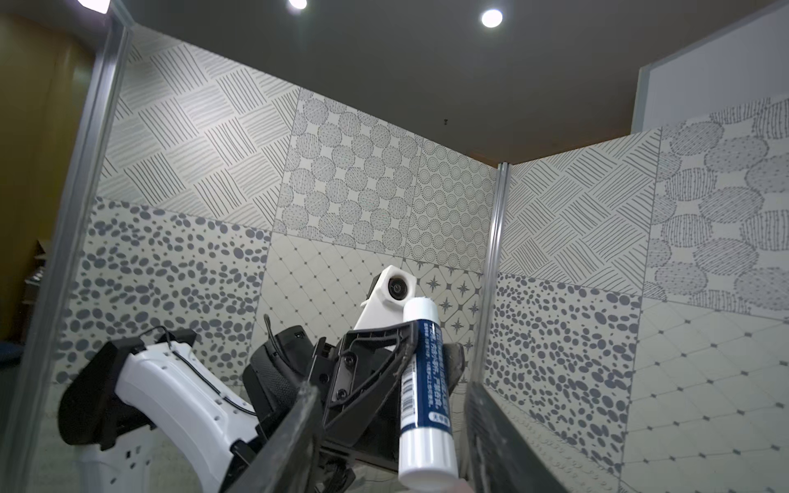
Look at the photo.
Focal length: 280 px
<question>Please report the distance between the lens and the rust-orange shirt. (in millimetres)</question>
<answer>I'd need a view that shows the rust-orange shirt, and this one doesn't.</answer>
<question>Given the gripper's current pointing direction, how far ahead of the fingertips is the glue stick (millimetres)?</question>
<answer>Around 29 millimetres.</answer>
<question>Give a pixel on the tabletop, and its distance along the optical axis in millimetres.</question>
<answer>I can't see the tabletop here.</answer>
